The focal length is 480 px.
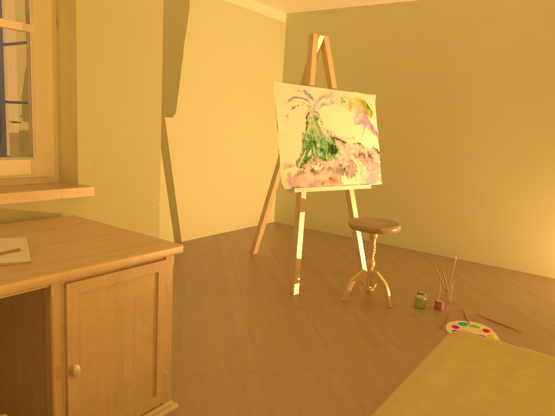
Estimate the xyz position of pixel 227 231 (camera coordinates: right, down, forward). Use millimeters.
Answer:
(-531, 252, 5143)

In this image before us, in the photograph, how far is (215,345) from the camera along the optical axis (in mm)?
2513

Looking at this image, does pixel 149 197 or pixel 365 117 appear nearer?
pixel 149 197

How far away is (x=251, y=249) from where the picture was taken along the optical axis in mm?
4321

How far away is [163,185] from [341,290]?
1877mm

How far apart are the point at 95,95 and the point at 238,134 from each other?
299 centimetres

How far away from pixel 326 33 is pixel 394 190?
1.83 m

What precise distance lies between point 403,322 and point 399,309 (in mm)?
228

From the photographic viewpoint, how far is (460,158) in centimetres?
448

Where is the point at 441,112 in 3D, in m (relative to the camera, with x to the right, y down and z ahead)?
(1.55, -0.90, 4.54)

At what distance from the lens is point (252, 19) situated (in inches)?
196

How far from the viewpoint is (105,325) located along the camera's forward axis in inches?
58.7

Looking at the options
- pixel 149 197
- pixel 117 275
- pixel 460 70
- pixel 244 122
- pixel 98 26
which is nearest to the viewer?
pixel 117 275

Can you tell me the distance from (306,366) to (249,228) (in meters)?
3.09

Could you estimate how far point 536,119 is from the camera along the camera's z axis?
13.4ft

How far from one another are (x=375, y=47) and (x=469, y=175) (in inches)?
62.1

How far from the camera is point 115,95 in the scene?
7.15 feet

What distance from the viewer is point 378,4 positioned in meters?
4.79

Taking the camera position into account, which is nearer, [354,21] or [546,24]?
[546,24]

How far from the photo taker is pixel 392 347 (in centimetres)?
261

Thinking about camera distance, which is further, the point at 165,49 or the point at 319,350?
the point at 165,49

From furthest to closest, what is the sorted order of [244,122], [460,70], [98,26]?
[244,122]
[460,70]
[98,26]

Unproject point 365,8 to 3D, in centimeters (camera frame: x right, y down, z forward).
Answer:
(89, -202, 487)
